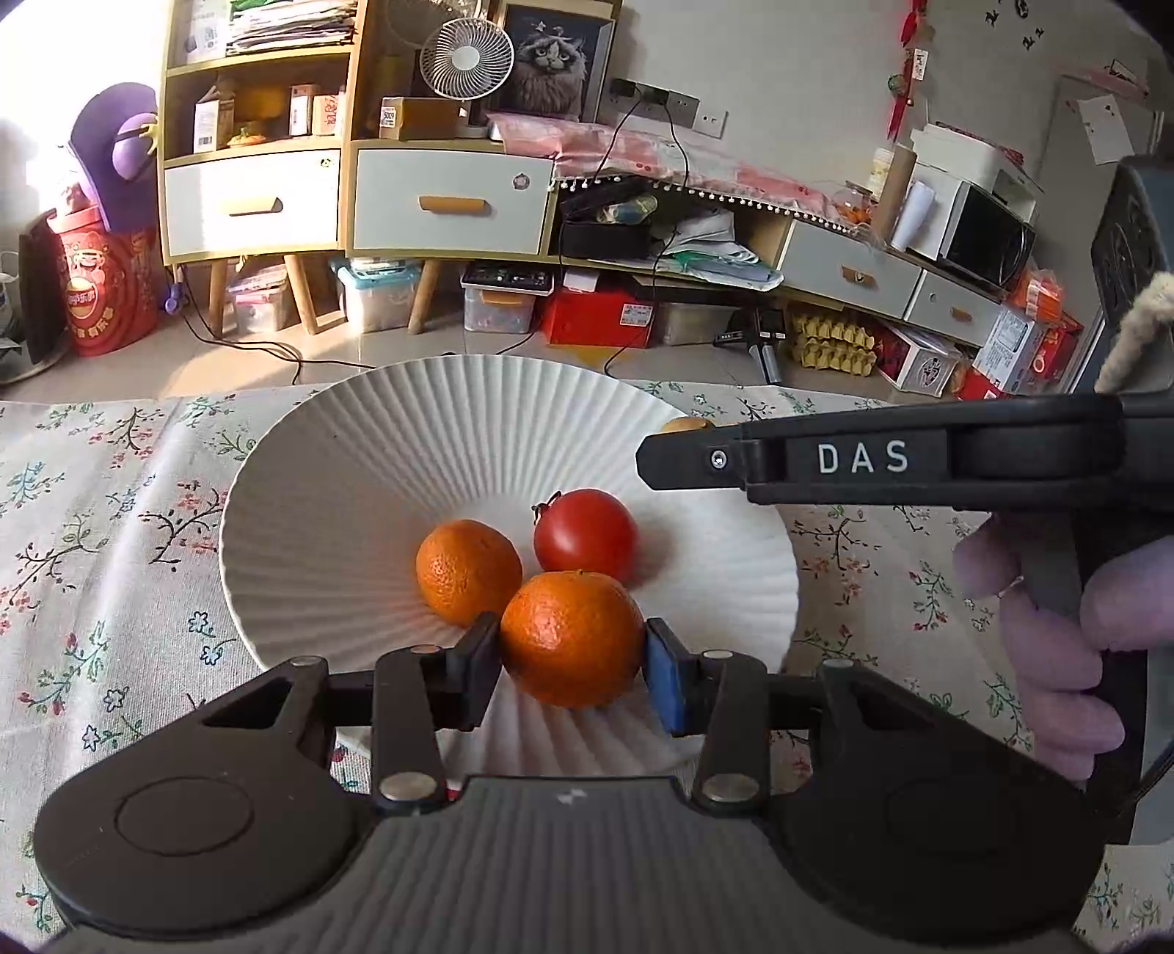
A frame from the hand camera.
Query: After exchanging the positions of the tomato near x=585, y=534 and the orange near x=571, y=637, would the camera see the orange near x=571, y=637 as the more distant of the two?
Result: yes
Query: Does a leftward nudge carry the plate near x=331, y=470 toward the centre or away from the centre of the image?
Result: away from the centre
